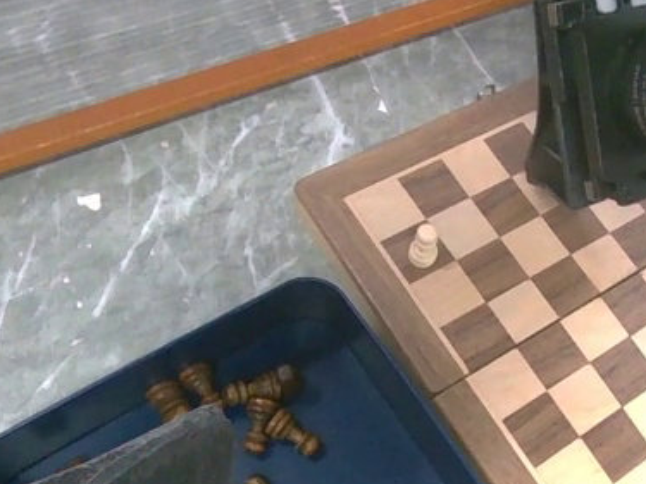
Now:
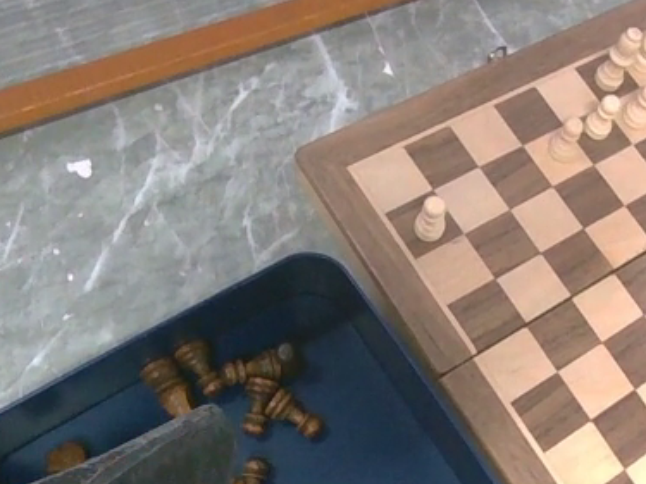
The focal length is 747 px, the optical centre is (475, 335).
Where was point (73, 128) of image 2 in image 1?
[83, 164]
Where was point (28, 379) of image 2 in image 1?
[37, 401]
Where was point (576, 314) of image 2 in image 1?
[564, 335]
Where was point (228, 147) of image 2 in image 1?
[230, 181]
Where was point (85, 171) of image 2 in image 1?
[94, 204]
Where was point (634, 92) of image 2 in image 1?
hidden
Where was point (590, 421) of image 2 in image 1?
[578, 437]
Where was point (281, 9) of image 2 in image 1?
[281, 52]
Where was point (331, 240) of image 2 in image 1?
[329, 267]
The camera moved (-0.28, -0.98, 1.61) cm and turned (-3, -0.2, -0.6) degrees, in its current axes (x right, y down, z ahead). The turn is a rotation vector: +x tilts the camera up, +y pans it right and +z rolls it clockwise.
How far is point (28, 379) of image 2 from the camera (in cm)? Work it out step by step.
In image 1: (37, 401)
Lens distortion: small
Without the rotation = (37, 401) rotated by (3, 0.2, 0.6) degrees = (41, 357)
Shift in y = 357 − 379 = -22 px
Pixels from centre = 357 − 335 = 22 px
Depth = (focal length × move down − pixels from centre × move ahead) / shift = (747 × (-0.98) − 22 × 1.61) / (-22) = (-732.06 − 35.42) / (-22) = -767.48 / (-22) = 34.9 cm
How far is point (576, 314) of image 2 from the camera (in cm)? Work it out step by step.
In image 1: (564, 335)
Lens distortion: small
Without the rotation = (564, 335) rotated by (3, 0.2, 0.6) degrees = (567, 297)
Shift in y = 297 − 314 = -17 px
Pixels from centre = 297 − 335 = -38 px
Depth = (focal length × move down − pixels from centre × move ahead) / shift = (747 × (-0.98) − (-38) × 1.61) / (-17) = (-732.06 − (-61.18)) / (-17) = -670.88 / (-17) = 39.5 cm
